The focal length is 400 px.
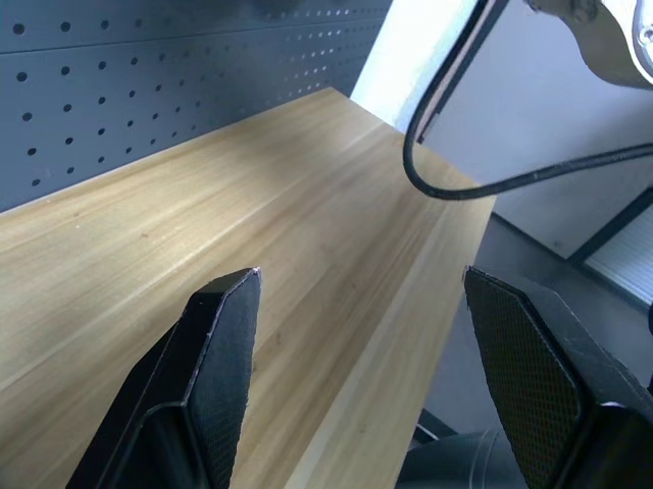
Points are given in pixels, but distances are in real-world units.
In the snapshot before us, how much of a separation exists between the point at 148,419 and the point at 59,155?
0.901ft

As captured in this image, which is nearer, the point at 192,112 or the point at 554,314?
the point at 554,314

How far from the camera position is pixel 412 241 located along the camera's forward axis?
16.24 inches

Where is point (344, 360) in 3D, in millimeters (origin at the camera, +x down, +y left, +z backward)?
(80, -13, -280)

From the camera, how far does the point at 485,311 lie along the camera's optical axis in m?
0.094

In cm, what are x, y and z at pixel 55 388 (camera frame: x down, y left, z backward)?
(7.4, 14.1, -20.7)

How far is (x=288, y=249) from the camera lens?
1.113 feet

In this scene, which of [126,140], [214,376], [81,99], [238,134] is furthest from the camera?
[238,134]

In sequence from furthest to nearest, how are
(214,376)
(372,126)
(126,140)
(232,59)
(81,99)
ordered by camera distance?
(372,126)
(232,59)
(126,140)
(81,99)
(214,376)

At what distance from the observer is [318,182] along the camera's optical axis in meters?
0.427

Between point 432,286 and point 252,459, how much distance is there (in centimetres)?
22.1

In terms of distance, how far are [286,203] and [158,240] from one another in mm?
127

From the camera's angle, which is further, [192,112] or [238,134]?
[238,134]

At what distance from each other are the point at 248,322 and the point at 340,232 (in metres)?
0.290

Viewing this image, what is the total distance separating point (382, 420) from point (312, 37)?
17.25 inches

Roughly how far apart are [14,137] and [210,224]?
13.8 cm

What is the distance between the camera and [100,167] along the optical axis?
31.1cm

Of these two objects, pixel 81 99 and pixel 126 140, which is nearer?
pixel 81 99

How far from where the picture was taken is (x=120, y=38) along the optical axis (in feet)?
0.823

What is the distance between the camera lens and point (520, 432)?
0.074m

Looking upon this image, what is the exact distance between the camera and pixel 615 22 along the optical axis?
14.3 cm

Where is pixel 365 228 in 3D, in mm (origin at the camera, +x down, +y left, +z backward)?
(-18, -40, -399)

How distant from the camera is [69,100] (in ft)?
0.813
